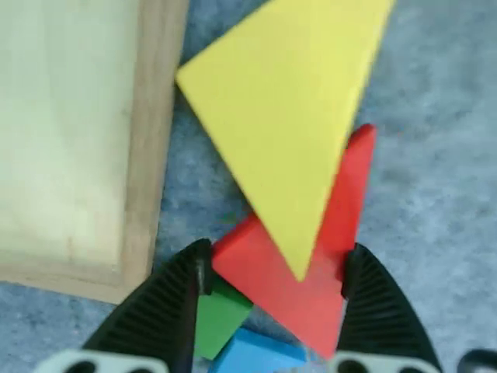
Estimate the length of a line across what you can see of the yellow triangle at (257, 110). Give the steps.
Real size ≈ 4.5 cm
Edge pixels: (180, 86), (345, 139)
Size in the image = √((345 − 180)² + (139 − 86)²) = 173 px
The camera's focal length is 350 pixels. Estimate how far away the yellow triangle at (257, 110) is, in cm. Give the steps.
Depth = focal length × real size ÷ size in the image = 350 × 4.5 ÷ 173 = 9.1 cm
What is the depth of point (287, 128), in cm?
8.9
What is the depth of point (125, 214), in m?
0.113
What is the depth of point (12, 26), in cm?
9.1
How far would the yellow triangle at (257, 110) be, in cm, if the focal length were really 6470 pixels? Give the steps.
Depth = focal length × real size ÷ size in the image = 6470 × 4.5 ÷ 173 = 168.3 cm
